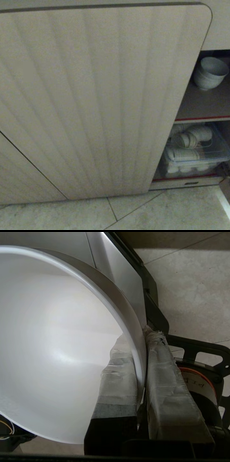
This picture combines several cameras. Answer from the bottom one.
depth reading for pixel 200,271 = 60.0 centimetres.
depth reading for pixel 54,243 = 46.4 centimetres.
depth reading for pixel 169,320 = 71.2 centimetres.
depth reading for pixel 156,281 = 65.8 centimetres.
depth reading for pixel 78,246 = 44.5 centimetres.
